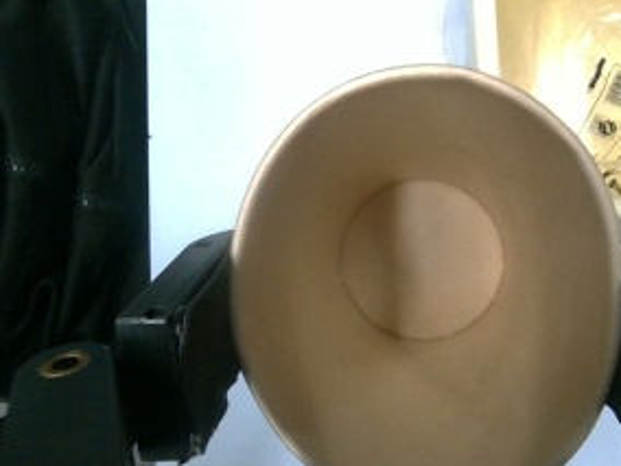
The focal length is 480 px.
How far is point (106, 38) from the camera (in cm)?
34.8
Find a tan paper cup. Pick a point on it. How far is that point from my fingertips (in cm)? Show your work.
Where the fingertips would meet: at (395, 268), depth ≈ 11.2 cm
Tan paper cup: at (425, 276), depth ≈ 15.4 cm
Forward = object depth - fingertip depth = 15.4 - 11.2 = 4.2 cm
Right of the fingertips ≈ 1.3 cm
Down from the fingertips ≈ 0.5 cm
Distance = √(forward² + right² + down²) = √(4.2² + 1.3² + 0.5²) = 4.4 cm
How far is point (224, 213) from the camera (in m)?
0.334
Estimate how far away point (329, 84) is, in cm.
32.9
